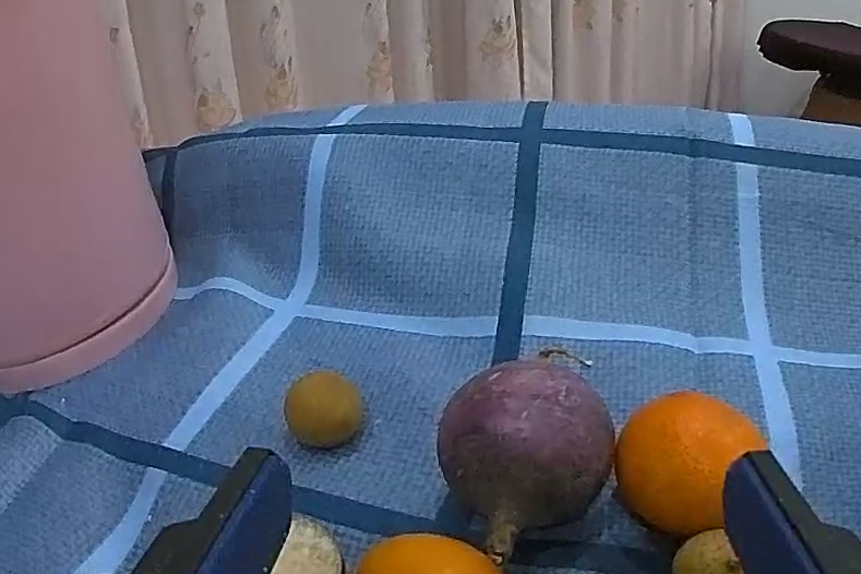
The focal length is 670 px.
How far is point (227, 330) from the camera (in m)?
0.277
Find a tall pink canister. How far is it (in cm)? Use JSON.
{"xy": [6, 117], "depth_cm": 20.6}
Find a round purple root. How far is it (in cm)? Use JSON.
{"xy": [526, 456], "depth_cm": 16.9}
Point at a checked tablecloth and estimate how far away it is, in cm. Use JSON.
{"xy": [715, 226], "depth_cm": 29.6}
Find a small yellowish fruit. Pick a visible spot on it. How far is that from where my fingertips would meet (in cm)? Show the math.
Where the fingertips would meet: at (500, 454), depth ≈ 13.1 cm
Small yellowish fruit: at (322, 406), depth ≈ 21.6 cm
Forward = object depth - fingertip depth = 21.6 - 13.1 = 8.5 cm
Right of the fingertips ≈ -6.0 cm
Down from the fingertips ≈ 0.8 cm
Total distance = √(forward² + right² + down²) = √(8.5² + (-6.0)² + 0.8²) = 10.4 cm
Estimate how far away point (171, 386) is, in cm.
24.6
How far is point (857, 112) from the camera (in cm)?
180.6
